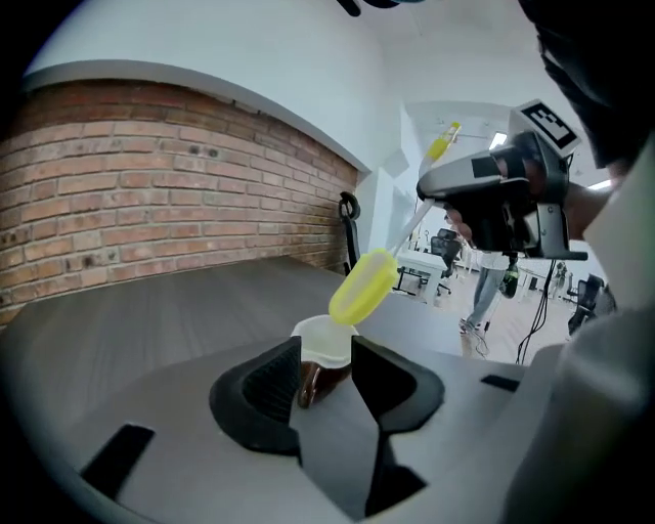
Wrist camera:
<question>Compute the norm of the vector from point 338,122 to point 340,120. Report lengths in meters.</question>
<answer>0.027m</answer>
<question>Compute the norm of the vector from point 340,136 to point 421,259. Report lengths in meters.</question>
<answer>1.101m</answer>
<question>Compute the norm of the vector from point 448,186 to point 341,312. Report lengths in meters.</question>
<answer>0.158m</answer>
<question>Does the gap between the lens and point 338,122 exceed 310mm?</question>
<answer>yes</answer>
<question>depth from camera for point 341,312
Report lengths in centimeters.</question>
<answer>15.2cm</answer>
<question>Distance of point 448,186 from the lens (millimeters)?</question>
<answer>110mm</answer>
